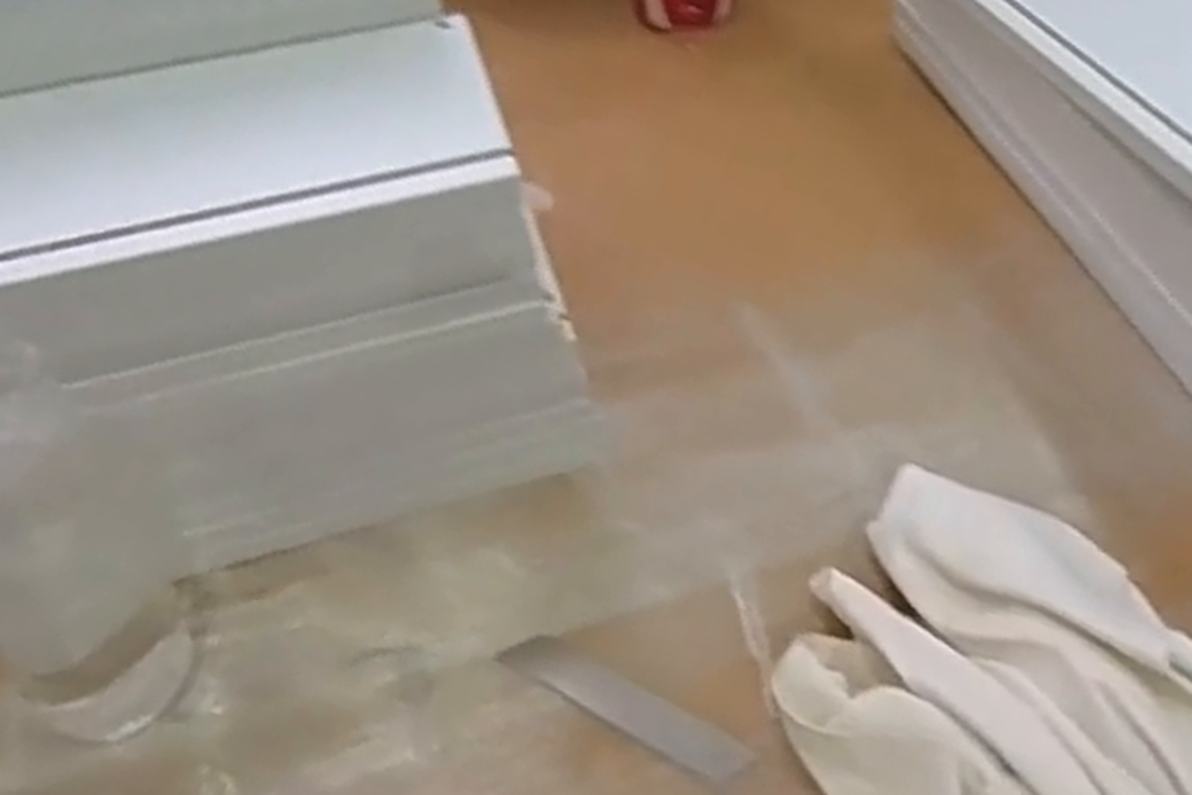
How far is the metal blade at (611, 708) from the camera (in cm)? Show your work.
Opposite edges: (512, 645), (742, 773)
True span ≈ 9.4 cm
Span in pixels = √((742 − 512)² + (773 − 645)²) = 263 px
Focal length ≈ 1270 px
Depth = focal length × true span / span in pixels = 1270 × 9.4 / 263 = 45.4 cm
